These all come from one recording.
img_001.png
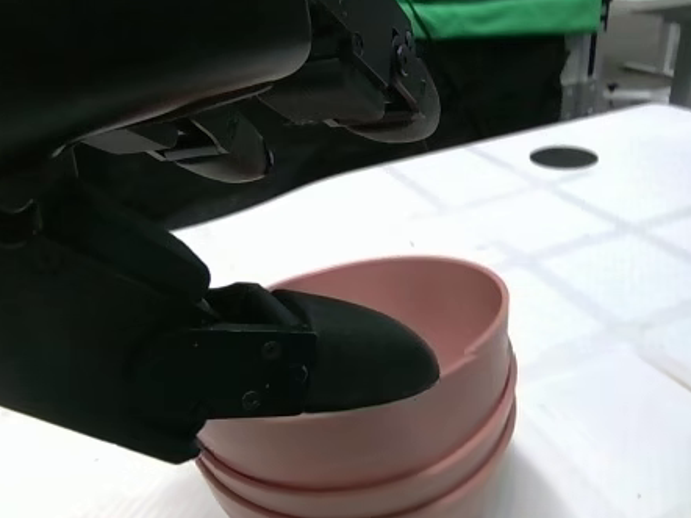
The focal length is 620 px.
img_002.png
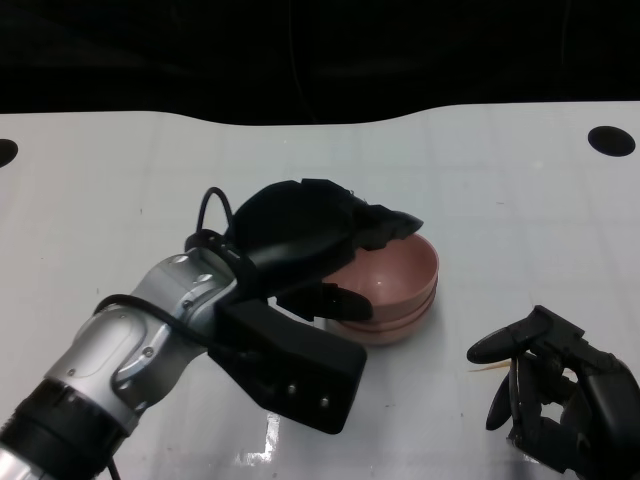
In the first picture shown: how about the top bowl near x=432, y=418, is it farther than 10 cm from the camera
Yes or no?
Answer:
yes
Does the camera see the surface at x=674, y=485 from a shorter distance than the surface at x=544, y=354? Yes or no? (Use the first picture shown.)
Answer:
yes
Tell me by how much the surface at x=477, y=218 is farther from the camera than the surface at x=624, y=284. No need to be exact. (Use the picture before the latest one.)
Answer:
around 10 cm
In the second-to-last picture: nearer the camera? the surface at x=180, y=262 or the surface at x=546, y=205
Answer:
the surface at x=180, y=262
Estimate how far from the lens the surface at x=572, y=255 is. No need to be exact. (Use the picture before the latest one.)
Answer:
around 42 cm
